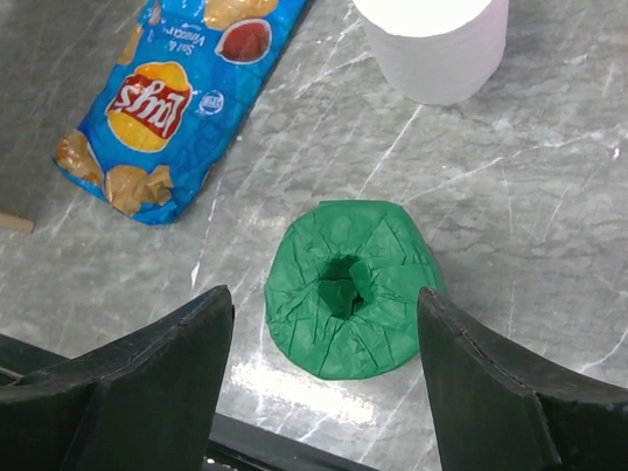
- sensor-to-point at <158, 101> distance (inches): 18.8
- the point at <26, 88> depth estimate (inches): 23.1
- farther of the point at <626, 175> and the point at <153, 263>: point at <153, 263>
- the point at <508, 311> z distance from camera (inches): 13.5
- sensor-to-point at <528, 236> distance (inches): 13.7
- the point at <7, 41> camera range (inches): 24.3
- estimated 3D distance, the point at <7, 41> to the point at <26, 88> (inches): 3.4
